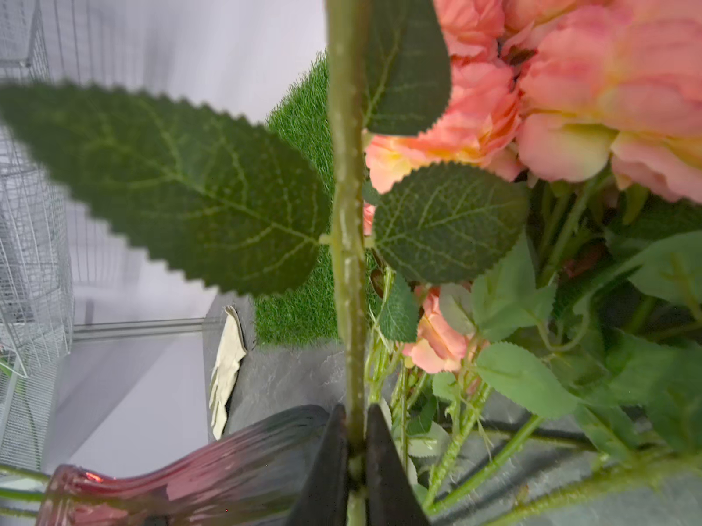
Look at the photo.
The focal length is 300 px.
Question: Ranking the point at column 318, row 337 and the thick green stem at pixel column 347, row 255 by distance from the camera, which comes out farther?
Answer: the point at column 318, row 337

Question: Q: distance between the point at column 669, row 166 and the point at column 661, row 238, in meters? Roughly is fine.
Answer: 0.04 m

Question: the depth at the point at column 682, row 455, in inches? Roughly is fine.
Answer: 4 in

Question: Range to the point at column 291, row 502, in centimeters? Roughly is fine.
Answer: 27 cm

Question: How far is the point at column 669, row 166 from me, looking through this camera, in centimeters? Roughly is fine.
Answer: 8 cm

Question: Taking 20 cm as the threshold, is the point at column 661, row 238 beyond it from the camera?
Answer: no

